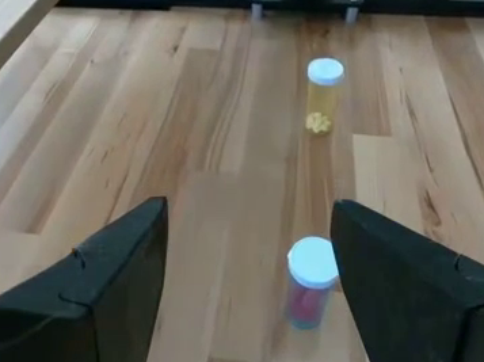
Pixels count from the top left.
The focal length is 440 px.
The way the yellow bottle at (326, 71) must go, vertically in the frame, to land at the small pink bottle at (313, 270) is down.
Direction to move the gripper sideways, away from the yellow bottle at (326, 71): left.
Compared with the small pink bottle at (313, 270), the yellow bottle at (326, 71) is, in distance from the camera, farther.
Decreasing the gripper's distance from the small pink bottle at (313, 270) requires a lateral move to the right.
